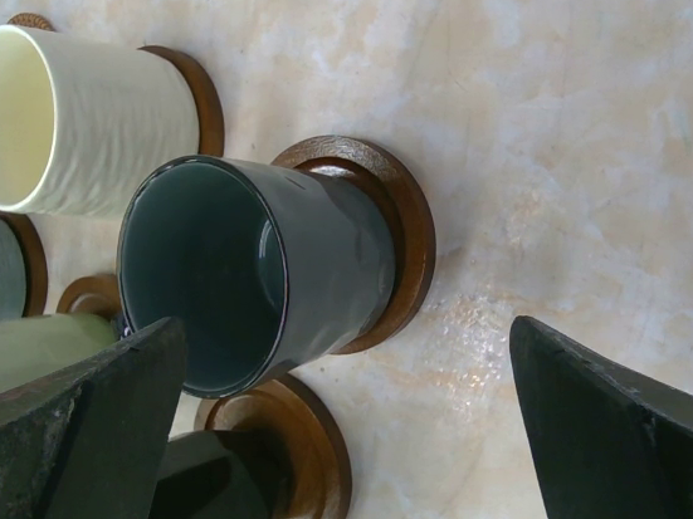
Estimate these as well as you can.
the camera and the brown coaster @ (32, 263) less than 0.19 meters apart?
Nope.
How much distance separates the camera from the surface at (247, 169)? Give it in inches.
That's 7.5 inches.
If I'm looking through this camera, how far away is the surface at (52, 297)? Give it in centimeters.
Estimated at 43.2 centimeters.
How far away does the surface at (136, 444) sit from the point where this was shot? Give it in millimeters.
115 millimeters or so.
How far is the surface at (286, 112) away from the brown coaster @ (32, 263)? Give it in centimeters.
I get 26.7 centimeters.
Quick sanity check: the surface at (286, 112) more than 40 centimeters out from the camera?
Nope.
